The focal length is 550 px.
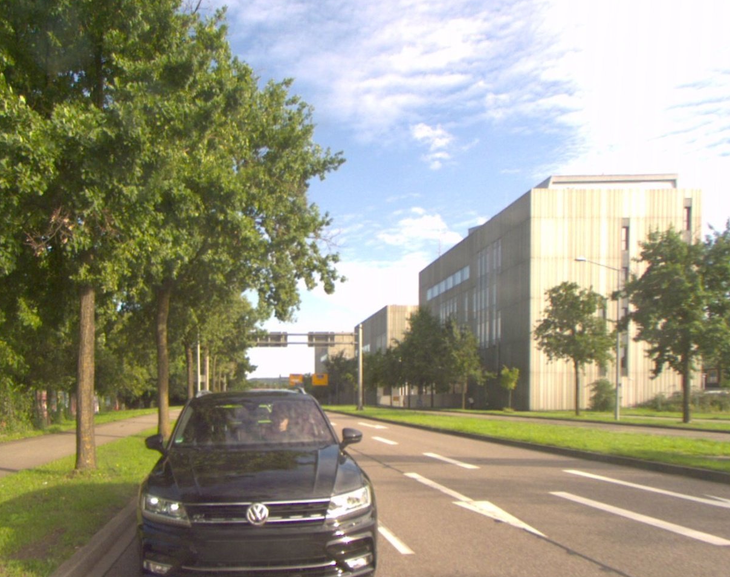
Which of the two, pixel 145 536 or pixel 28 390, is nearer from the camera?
pixel 145 536

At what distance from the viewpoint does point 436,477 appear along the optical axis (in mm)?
10940

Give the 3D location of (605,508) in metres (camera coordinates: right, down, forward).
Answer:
(3.25, 3.09, 8.12)

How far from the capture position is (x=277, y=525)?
337 centimetres

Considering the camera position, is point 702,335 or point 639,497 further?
point 702,335

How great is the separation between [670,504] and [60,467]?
11.1 m

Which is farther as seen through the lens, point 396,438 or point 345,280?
point 396,438

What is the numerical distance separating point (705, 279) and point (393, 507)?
3203 cm

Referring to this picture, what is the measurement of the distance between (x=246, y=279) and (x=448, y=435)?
9620 millimetres

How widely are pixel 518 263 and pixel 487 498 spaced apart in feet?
202

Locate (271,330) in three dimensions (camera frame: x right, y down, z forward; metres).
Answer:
(-7.88, 3.36, 44.65)

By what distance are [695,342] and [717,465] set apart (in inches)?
923

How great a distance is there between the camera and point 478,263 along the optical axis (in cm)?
7894

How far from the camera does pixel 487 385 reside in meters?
73.2

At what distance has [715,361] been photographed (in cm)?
3018

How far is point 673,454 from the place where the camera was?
519 inches

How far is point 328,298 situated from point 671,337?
25240 millimetres

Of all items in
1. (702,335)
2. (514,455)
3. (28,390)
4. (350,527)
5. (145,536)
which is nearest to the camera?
(145,536)

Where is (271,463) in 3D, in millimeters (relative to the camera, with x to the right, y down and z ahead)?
(-799, 1465, 4447)

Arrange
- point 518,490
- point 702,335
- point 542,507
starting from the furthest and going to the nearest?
point 702,335 → point 518,490 → point 542,507

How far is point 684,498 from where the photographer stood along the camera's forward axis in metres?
8.98

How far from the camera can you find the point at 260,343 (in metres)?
44.2

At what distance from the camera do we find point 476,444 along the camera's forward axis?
17.8m
